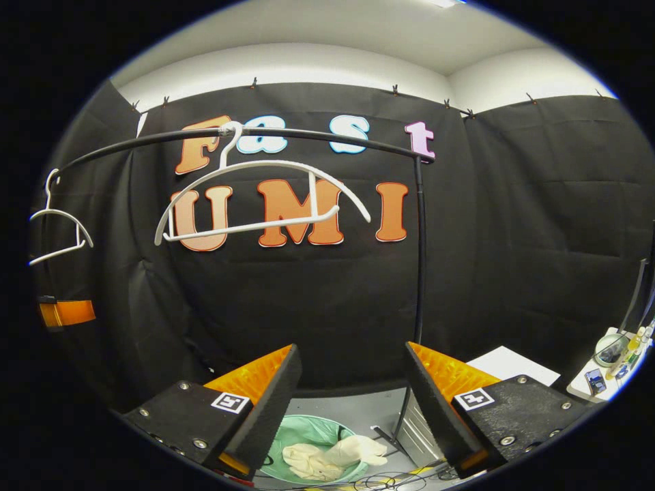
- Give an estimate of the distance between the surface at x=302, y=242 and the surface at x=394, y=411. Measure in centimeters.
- 116.4 centimeters.
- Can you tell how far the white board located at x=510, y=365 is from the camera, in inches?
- 20.6 inches.
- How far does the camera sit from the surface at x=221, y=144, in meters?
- 0.860 meters.
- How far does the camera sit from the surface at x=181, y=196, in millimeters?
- 334 millimeters.
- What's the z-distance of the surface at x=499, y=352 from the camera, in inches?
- 26.8 inches.
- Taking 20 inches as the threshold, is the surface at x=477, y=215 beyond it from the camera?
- Yes.
